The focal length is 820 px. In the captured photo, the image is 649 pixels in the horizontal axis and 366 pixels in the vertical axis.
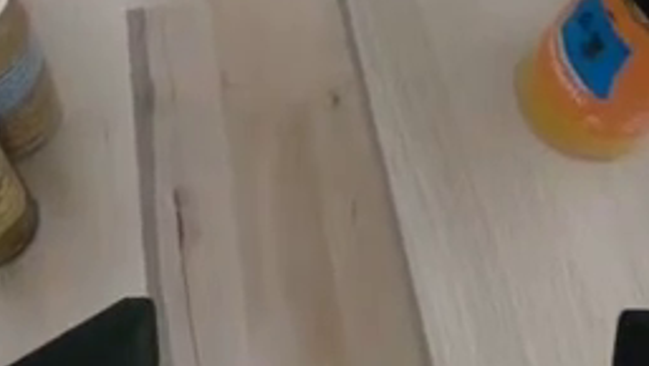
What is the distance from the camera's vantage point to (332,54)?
1.424ft

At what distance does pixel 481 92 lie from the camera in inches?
10.62

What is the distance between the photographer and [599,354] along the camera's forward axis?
245 millimetres

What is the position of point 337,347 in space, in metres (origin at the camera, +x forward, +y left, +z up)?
(0.382, -0.006, -0.077)

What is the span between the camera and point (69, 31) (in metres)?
0.417

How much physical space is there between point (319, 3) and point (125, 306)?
0.360m

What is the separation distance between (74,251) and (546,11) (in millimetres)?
233

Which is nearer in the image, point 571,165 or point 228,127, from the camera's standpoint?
point 571,165

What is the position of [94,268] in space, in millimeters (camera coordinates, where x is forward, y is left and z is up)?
(378, 107, -40)

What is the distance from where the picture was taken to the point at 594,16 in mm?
222

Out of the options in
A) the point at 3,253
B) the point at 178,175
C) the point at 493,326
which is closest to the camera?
the point at 493,326

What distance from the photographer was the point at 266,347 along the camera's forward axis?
0.377 meters

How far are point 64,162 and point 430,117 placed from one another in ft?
0.674

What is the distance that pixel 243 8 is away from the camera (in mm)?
435

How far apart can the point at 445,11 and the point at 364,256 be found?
15.4cm

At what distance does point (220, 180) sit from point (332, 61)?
88 mm

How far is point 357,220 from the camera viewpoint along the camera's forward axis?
0.405 m

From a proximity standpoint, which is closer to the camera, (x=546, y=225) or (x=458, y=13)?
(x=546, y=225)

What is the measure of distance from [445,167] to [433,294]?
4.1 cm

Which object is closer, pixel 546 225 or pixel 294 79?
pixel 546 225

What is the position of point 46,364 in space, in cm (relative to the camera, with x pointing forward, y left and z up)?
(8.2, 2.8, -1.9)

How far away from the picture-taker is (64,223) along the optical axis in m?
0.383

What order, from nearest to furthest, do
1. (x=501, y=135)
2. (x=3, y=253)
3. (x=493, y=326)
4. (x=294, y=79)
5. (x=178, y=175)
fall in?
(x=493, y=326)
(x=501, y=135)
(x=3, y=253)
(x=178, y=175)
(x=294, y=79)
